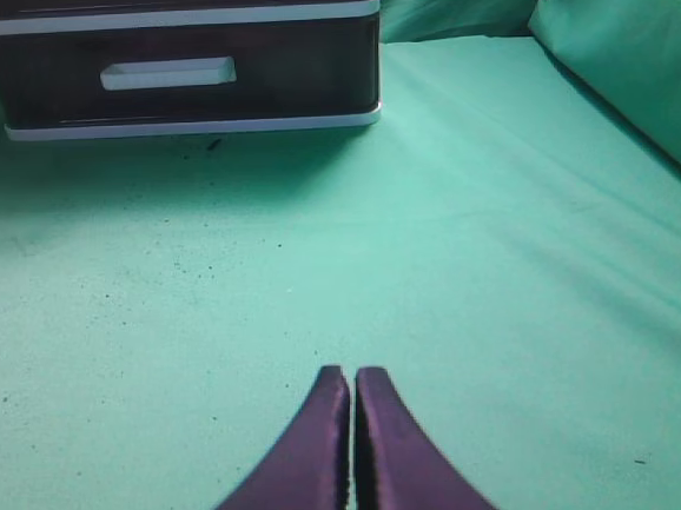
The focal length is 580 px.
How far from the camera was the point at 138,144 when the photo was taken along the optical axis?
486mm

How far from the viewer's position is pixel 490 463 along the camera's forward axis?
24.7 centimetres

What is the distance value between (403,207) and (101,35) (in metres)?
0.271

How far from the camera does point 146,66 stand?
45.0 cm

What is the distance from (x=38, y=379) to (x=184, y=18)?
27.7 centimetres

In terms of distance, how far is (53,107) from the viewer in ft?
1.610

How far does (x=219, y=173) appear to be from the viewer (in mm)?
440

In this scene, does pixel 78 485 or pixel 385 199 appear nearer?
pixel 78 485

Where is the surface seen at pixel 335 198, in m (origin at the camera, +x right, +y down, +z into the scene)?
(-0.004, -0.040, 0.403)

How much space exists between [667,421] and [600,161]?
0.216m

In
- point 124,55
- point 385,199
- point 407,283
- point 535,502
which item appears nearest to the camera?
point 535,502

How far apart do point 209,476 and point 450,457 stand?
10.3cm

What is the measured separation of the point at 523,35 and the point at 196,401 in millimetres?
533

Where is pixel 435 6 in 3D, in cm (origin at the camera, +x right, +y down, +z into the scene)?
(10.2, -26.7, 61.4)

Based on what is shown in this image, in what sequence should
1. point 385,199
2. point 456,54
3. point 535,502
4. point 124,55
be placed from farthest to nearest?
point 456,54 > point 124,55 > point 385,199 > point 535,502

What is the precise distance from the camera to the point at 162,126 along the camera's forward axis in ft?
1.601

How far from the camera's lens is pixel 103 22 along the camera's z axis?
438 mm

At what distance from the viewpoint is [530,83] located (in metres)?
0.521

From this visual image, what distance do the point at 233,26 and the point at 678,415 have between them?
381 mm

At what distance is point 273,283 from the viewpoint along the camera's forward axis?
34.3 cm

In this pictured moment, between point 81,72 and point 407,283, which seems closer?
point 407,283

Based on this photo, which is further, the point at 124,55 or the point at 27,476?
the point at 124,55

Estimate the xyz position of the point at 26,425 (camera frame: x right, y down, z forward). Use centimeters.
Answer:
(-14.8, 8.0, 28.2)
